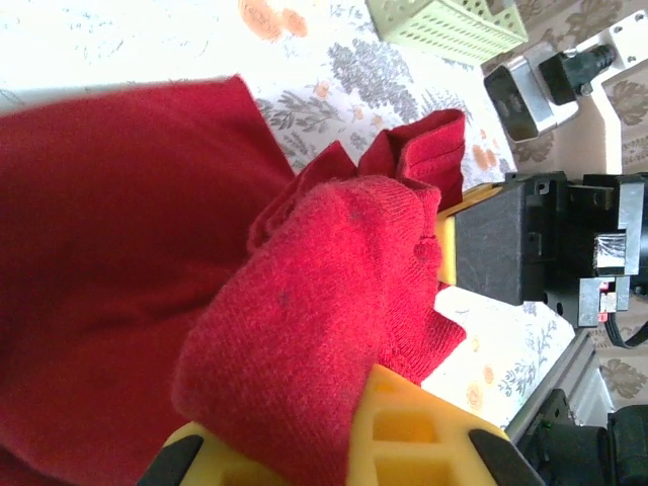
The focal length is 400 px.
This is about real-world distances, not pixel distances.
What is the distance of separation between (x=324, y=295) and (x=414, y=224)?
1.67 inches

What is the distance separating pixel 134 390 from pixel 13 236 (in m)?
0.083

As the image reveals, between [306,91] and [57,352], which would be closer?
[57,352]

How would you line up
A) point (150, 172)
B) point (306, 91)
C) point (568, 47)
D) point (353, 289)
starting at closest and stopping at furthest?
point (353, 289) < point (150, 172) < point (306, 91) < point (568, 47)

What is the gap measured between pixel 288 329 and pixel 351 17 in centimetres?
44.6

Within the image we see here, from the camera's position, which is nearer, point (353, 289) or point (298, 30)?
point (353, 289)

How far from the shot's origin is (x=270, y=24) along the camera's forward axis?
33.1 cm

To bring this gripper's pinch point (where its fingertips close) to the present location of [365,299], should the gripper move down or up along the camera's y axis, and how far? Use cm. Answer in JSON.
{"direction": "up", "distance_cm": 2.4}

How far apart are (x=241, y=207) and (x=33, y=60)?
0.421 ft

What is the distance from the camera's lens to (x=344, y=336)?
6.7 cm

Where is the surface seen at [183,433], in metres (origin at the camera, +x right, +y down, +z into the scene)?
(-0.024, 0.031, 0.064)

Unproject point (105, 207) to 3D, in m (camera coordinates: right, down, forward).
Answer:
(-0.108, -0.018, 0.191)

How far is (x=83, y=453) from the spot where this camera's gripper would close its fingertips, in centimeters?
12.9

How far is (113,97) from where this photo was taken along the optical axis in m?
0.215

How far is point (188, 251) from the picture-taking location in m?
0.217

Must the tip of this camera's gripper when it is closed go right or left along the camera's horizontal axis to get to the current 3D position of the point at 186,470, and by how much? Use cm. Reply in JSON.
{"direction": "left", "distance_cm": 2.2}

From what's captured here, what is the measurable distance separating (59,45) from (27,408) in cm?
18.3

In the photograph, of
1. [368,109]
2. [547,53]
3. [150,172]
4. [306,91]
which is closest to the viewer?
[547,53]

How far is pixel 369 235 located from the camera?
81 millimetres

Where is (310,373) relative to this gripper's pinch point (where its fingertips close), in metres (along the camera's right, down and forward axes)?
(-0.004, -0.015, -0.034)

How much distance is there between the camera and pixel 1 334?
6.16 inches

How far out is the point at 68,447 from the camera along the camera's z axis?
0.156m

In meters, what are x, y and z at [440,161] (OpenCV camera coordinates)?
(0.059, -0.043, 0.205)

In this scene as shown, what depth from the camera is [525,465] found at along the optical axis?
55 millimetres

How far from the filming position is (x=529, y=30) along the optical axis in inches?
25.79

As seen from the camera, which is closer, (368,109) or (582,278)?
(582,278)

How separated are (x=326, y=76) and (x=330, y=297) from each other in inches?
13.41
